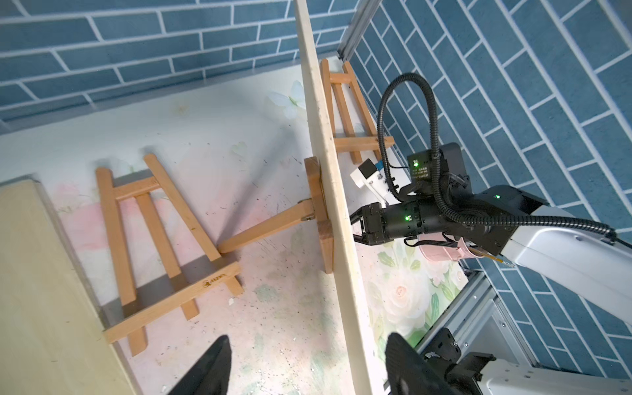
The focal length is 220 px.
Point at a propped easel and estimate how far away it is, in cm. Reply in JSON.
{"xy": [139, 316], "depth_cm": 32.0}
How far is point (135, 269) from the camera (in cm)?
36.3
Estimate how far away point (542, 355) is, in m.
0.599
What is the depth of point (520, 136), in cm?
46.1
